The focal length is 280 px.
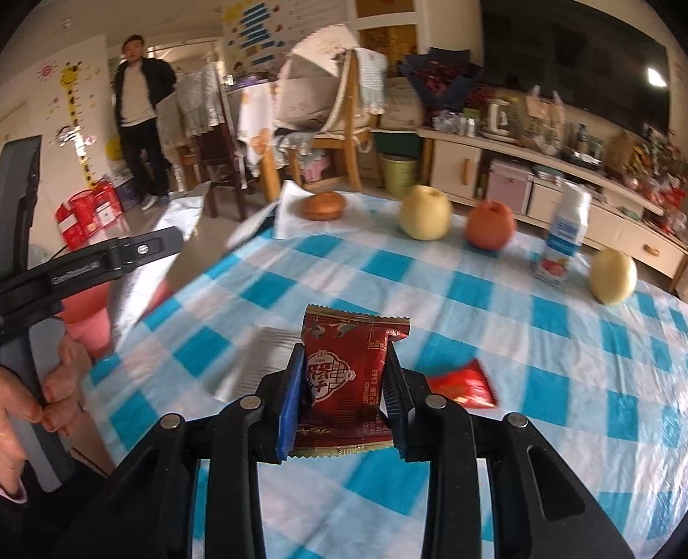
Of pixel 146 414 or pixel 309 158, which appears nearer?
pixel 146 414

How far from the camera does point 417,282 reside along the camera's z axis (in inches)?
12.85

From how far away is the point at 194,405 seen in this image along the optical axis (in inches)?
8.17

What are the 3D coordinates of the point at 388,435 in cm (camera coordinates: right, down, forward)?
(1.7, 5.8, 9.0)

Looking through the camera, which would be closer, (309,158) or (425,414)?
(425,414)

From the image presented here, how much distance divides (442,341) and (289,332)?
0.500 ft

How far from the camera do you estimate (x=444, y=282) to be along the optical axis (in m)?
0.32

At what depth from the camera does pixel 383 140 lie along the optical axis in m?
1.47

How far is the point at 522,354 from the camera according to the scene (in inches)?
8.95

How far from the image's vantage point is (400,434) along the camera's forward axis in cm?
7.2

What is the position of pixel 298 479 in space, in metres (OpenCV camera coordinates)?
(-0.033, 0.147, 0.161)

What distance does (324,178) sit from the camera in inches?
74.54

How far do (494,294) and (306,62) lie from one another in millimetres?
1330

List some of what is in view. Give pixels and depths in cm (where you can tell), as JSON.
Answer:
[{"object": "milk bottle", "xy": [564, 233], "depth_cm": 25.7}, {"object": "dark red snack wrapper", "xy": [347, 360], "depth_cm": 10.4}, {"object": "apple", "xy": [490, 225], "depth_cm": 34.1}, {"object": "napkin", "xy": [291, 219], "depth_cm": 47.1}, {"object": "person", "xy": [139, 119]}]

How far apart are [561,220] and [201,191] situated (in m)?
0.38

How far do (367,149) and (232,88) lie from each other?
866mm

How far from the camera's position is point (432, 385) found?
0.19 m

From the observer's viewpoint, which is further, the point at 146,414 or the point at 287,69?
the point at 287,69
